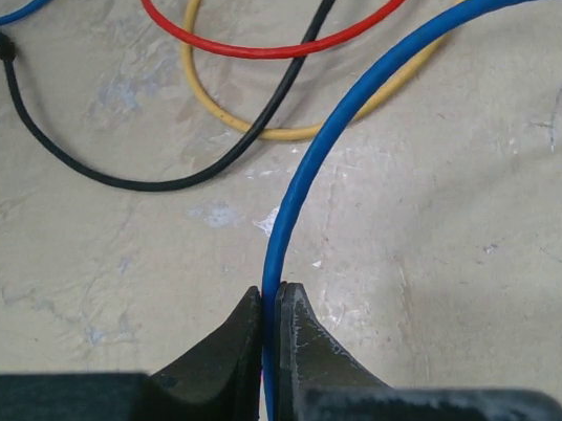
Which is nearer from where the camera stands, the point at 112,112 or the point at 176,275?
the point at 176,275

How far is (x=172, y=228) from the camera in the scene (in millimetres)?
277

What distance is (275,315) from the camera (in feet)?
0.38

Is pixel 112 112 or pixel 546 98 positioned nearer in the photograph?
pixel 546 98

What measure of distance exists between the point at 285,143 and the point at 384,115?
0.06 meters

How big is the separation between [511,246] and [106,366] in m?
0.24

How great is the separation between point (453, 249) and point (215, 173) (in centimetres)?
13.8

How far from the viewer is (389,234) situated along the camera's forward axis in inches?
8.72

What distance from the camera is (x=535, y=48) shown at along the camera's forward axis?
208 mm

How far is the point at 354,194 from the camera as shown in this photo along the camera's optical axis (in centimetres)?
23.3

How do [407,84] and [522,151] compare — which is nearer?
[522,151]

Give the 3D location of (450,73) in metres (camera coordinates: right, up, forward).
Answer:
(0.085, 0.069, 0.223)

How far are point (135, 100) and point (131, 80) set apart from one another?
1.6cm

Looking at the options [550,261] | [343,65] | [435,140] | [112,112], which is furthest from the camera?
[112,112]

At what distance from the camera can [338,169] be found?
0.24 metres

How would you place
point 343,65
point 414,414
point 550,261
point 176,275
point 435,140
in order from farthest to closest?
point 176,275 > point 343,65 > point 435,140 > point 550,261 > point 414,414

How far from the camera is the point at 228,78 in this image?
0.915ft

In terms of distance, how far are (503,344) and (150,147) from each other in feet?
0.76

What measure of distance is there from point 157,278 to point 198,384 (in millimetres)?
215

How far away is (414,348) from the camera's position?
20.7 centimetres

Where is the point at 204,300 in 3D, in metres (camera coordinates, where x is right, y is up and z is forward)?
(-0.043, -0.051, 0.259)

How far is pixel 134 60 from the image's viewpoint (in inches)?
12.39

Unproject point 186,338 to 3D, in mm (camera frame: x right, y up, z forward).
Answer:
(-54, -74, 259)
